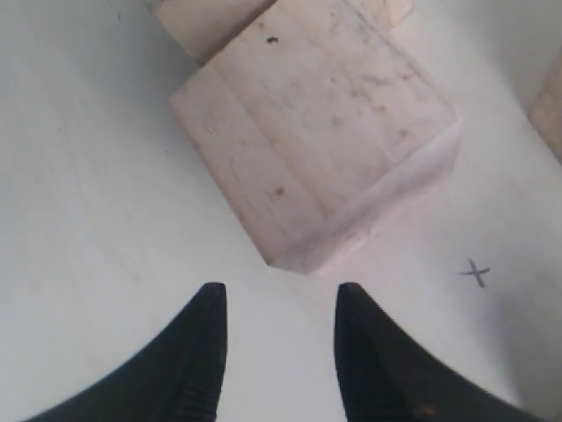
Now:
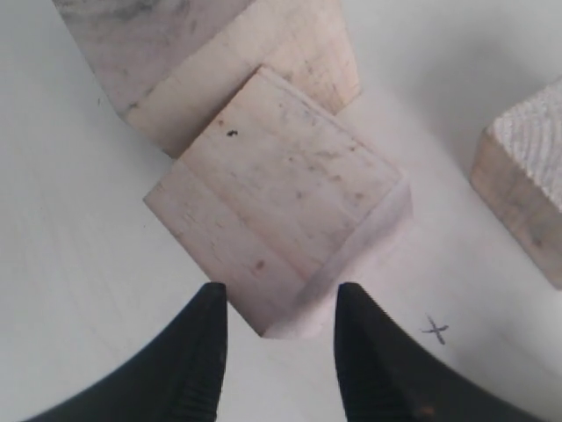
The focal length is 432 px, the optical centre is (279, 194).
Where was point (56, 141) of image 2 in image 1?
[70, 54]
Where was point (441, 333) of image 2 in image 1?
[481, 276]
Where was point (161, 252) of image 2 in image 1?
[181, 178]
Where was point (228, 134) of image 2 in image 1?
[268, 41]
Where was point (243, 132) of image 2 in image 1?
[285, 40]
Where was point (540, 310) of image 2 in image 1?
out of view
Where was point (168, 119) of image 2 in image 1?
[201, 18]
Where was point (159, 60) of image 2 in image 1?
out of view
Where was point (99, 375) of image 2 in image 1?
[115, 298]
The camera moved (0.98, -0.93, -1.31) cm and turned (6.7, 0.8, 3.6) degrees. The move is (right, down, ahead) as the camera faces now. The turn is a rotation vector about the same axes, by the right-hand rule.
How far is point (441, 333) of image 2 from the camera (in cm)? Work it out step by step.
Match in image 1: (481, 276)
Lens distortion: small
With the camera's turn undone = (481, 276) rotated by (-6.7, -0.8, -3.6) degrees = (486, 316)
Disparity in x = 486 - 441 = 45 px
Pixels from centre = 486 - 279 = 207 px
Depth = (focal length · move right - pixels from centre · move ahead) / disparity = (432 · 0.98 - 207 · (-1.31)) / 45 = (423.36 - (-271.17)) / 45 = 694.53 / 45 = 15.4 cm
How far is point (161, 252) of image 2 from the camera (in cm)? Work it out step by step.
Match in image 1: (181, 178)
Lens distortion: small
With the camera's turn undone = (181, 178) rotated by (-6.7, -0.8, -3.6) degrees = (175, 235)
Disparity in y = 235 - 252 = -17 px
Pixels from centre = 235 - 194 = 41 px
Depth = (focal length · move down - pixels from centre · move ahead) / disparity = (432 · (-0.93) - 41 · (-1.31)) / (-17) = (-401.76 - (-53.71)) / (-17) = -348.05 / (-17) = 20.5 cm
